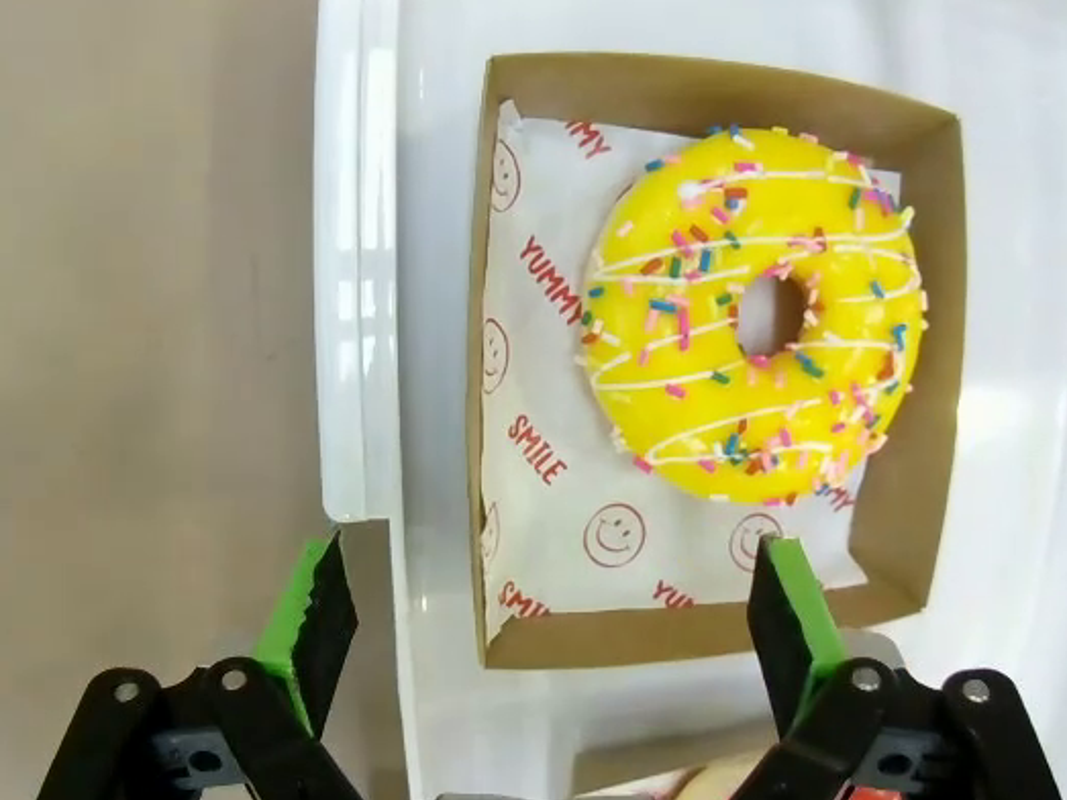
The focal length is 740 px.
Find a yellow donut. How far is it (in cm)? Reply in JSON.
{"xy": [745, 207], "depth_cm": 15.8}
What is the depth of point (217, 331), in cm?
18.2
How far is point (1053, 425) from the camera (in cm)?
22.1
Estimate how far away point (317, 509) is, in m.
0.19
